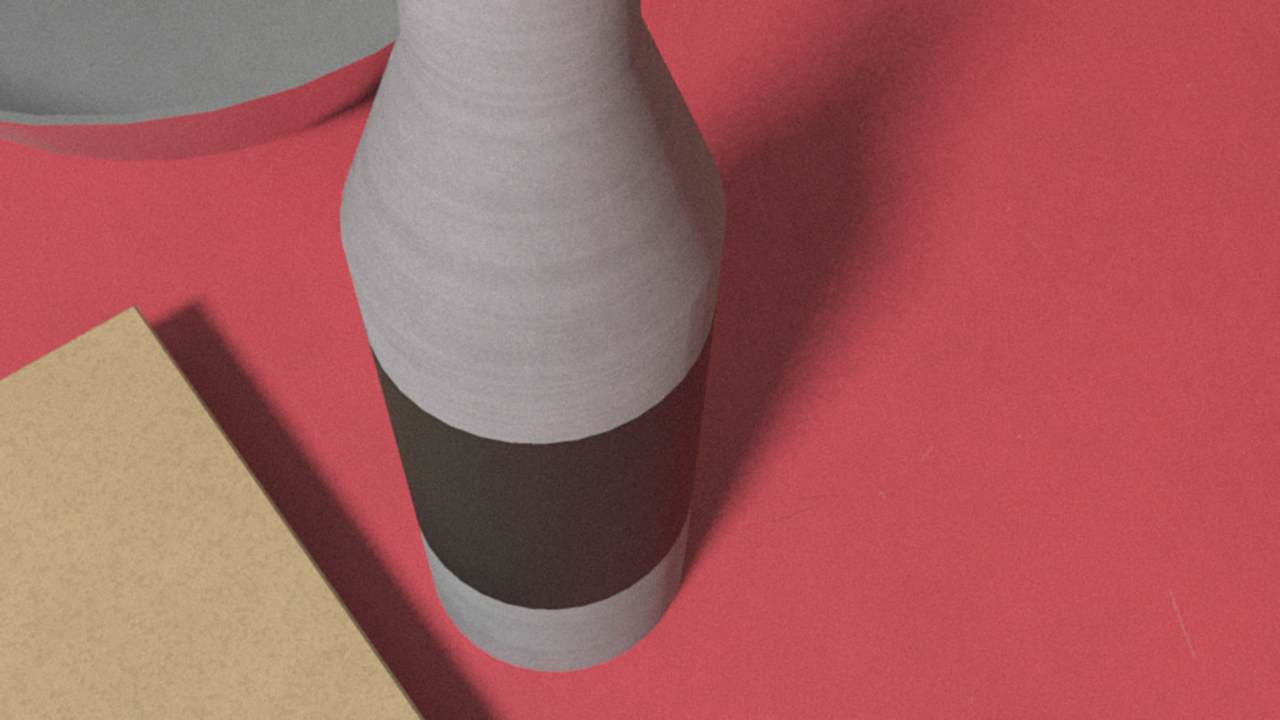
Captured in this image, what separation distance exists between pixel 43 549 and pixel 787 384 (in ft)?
0.587

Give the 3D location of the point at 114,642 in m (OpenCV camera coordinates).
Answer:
(-0.112, 0.060, 0.313)

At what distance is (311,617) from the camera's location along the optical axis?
0.317m

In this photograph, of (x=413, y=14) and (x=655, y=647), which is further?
(x=655, y=647)

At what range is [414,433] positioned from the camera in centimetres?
25.1

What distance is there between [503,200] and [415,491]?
101 mm

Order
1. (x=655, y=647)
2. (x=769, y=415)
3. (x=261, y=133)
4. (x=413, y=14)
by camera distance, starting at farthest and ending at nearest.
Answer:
(x=261, y=133), (x=769, y=415), (x=655, y=647), (x=413, y=14)

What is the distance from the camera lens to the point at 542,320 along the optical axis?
0.209 metres

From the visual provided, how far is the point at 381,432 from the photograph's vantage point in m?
0.364

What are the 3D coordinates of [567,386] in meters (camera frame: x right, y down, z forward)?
(-0.011, 0.004, 0.220)

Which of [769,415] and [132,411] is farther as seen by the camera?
[769,415]

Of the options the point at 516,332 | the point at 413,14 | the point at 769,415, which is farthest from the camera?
the point at 769,415

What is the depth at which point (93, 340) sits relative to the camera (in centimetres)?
35.0

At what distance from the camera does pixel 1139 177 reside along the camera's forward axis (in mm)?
408

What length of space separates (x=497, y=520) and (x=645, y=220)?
3.12 inches

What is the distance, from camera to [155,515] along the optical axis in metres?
0.328

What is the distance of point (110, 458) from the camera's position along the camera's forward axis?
13.19 inches

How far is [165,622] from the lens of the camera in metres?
0.316

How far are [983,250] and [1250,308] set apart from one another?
0.232 ft

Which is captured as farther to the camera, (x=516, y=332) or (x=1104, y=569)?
(x=1104, y=569)

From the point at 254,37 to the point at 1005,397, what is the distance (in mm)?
232

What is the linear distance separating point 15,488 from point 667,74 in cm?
20.1

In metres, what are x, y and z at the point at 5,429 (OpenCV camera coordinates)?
(-0.145, 0.016, 0.338)
